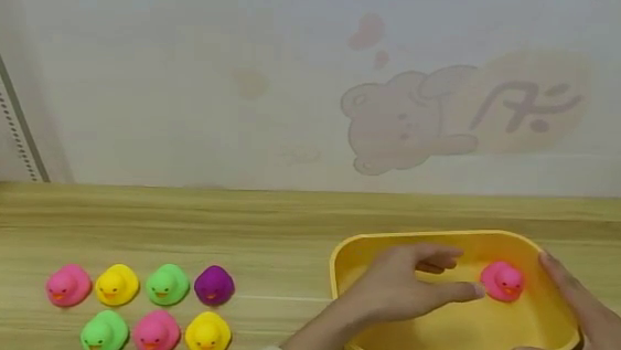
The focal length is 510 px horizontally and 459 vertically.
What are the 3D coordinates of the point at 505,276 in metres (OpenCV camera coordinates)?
(0.220, 0.127, 0.592)

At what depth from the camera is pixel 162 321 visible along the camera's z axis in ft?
1.726

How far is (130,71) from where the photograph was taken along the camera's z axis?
556 millimetres

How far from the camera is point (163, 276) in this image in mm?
563

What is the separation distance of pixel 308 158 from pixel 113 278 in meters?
0.280

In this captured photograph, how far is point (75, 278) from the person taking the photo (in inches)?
21.87

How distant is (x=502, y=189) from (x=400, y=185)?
14.2 centimetres

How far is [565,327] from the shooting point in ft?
1.823

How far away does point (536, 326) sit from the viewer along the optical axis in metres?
0.577

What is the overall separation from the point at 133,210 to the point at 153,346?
226mm

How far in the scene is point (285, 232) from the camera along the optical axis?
0.668m

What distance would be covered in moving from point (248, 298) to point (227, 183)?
0.583 ft

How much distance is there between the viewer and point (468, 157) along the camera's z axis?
0.685 m

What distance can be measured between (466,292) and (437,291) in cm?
2.9

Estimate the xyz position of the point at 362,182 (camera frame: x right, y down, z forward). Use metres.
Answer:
(0.069, 0.011, 0.696)

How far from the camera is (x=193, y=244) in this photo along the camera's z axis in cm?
64.6

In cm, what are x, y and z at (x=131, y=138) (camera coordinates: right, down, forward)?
(-22.3, -4.9, 63.1)

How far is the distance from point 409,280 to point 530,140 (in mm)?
313
